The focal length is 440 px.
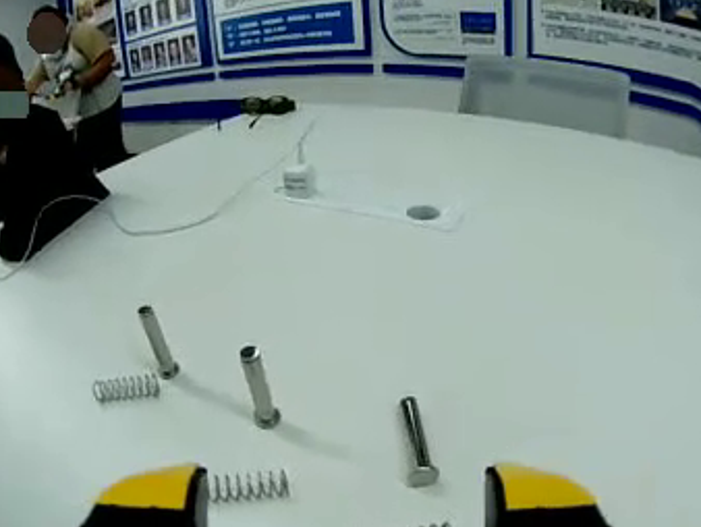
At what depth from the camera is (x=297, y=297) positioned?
37.7 cm

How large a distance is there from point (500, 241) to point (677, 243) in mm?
234

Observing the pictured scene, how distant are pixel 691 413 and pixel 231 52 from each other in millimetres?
3019

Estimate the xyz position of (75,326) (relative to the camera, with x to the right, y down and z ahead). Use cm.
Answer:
(-26.0, 6.0, 35.2)

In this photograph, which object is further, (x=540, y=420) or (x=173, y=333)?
(x=173, y=333)

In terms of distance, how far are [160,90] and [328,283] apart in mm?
3440

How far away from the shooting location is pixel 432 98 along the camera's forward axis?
7.052 ft

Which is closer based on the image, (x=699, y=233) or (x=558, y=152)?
(x=699, y=233)

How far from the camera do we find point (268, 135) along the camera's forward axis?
887 mm

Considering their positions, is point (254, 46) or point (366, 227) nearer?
point (366, 227)

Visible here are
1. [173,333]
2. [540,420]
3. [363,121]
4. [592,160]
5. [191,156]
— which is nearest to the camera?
[540,420]

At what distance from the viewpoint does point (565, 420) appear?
0.788ft

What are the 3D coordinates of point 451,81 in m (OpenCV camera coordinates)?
(0.514, -0.927, 2.052)

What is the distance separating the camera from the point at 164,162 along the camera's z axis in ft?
2.622

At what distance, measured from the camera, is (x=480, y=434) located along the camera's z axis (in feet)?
0.787

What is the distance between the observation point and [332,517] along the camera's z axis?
0.200 metres

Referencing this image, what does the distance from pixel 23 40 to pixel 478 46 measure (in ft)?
14.293

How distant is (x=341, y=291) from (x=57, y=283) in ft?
1.097

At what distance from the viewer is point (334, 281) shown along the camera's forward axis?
396mm

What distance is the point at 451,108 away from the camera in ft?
6.978

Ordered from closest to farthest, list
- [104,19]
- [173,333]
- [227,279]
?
[173,333]
[227,279]
[104,19]

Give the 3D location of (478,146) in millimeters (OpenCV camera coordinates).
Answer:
(230, -212, 745)

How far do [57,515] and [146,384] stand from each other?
0.395 ft
